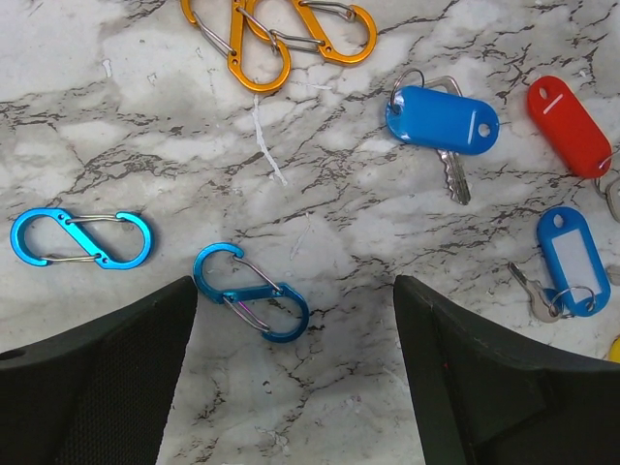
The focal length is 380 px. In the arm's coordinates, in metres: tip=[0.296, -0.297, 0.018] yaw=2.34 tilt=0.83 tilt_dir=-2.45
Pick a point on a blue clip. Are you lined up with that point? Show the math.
Blue clip: pixel (250, 292)
Where the gripper would land if lowered vertically: (294, 282)
Error right in the image ~ -0.018 m
Error up in the image ~ -0.004 m
Image right, in the arm's axes = (cos(yaw), sin(yaw)) = (cos(2.34), sin(2.34)) = (-0.696, 0.718)
Image up, in the arm's axes = (-sin(yaw), cos(yaw)) = (-0.718, -0.696)
Move = error right * image right + error up * image up = -0.018 * (-0.696, 0.718) + (-0.004) * (-0.718, -0.696) = (0.015, -0.010) m
Goal = tip + move = (0.296, -0.297) + (0.015, -0.010) = (0.311, -0.307) m
Distance to move = sqrt(0.015**2 + (-0.010)**2) = 0.018 m
Lined up (within 0.02 m)? 0.018 < 0.02, so yes
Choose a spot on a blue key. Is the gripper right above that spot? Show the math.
Blue key: pixel (443, 119)
Where the gripper would land if lowered vertically: (294, 282)
Error right in the image ~ 0.060 m
Error up in the image ~ 0.065 m
Image right, in the arm's axes = (cos(yaw), sin(yaw)) = (cos(2.34), sin(2.34)) = (-0.696, 0.718)
Image up, in the arm's axes = (-sin(yaw), cos(yaw)) = (-0.718, -0.696)
Move = error right * image right + error up * image up = 0.060 * (-0.696, 0.718) + 0.065 * (-0.718, -0.696) = (-0.088, -0.002) m
Goal = tip + move = (0.296, -0.297) + (-0.088, -0.002) = (0.208, -0.299) m
Distance to move = sqrt((-0.088)**2 + (-0.002)**2) = 0.088 m
Lined up (within 0.02 m)? 0.088 >= 0.02, so no
